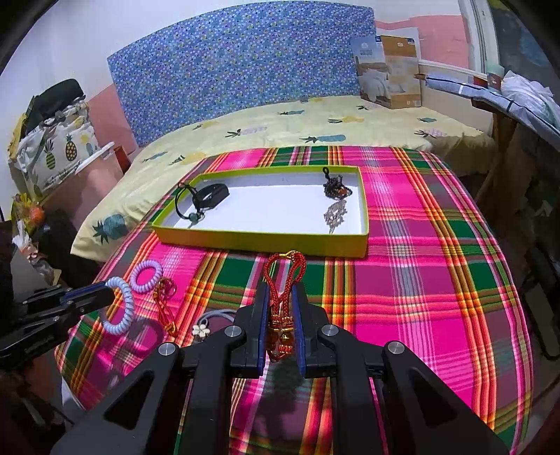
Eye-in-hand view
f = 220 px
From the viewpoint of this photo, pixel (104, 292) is 14 cm away.
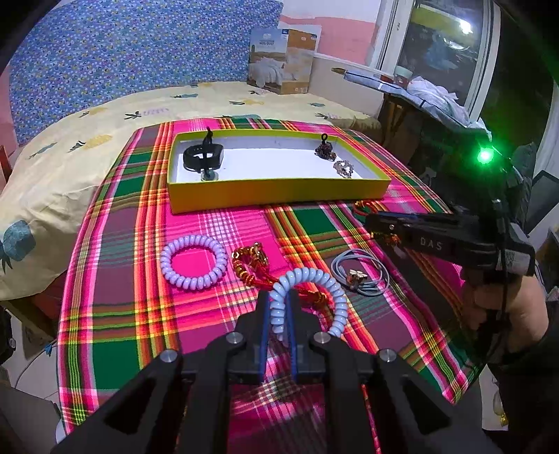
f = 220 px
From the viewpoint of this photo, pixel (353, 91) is 114 cm away.
